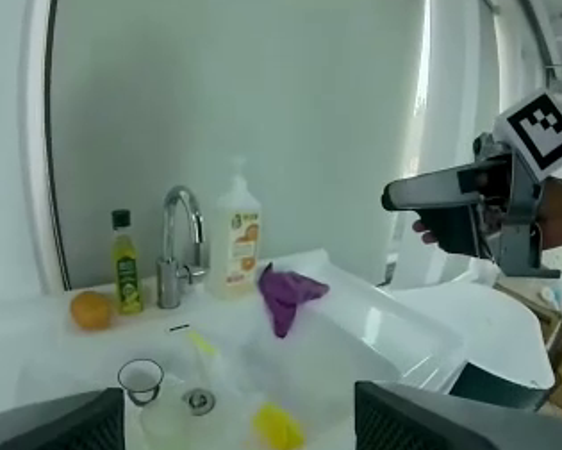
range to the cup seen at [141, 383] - 36.9cm
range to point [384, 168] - 107.9cm
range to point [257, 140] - 70.2cm
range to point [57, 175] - 44.1cm
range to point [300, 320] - 61.6cm
